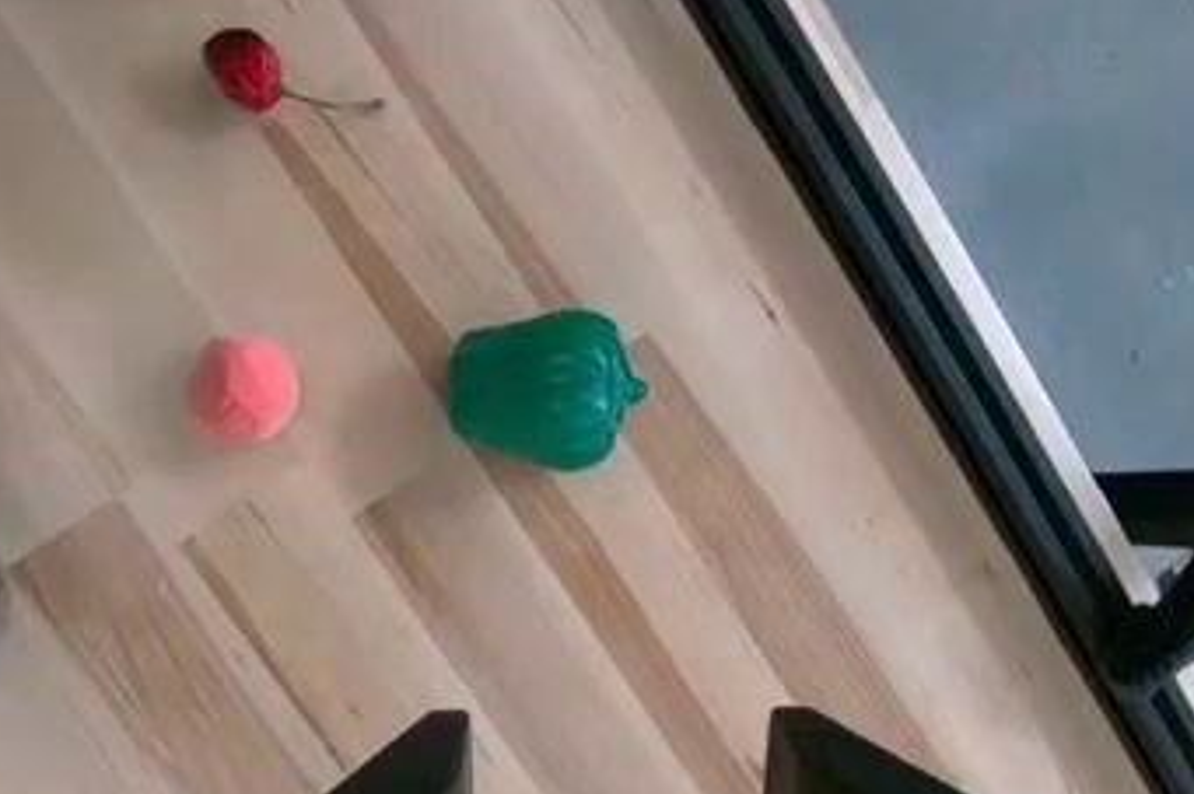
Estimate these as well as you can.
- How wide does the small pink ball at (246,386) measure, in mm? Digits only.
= 31
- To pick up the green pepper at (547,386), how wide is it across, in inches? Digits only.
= 2.3
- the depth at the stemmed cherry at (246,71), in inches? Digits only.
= 12.8
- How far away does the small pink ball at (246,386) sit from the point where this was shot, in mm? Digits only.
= 322
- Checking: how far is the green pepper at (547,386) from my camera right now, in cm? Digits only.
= 32.6
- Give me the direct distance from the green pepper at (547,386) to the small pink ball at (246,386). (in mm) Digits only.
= 86
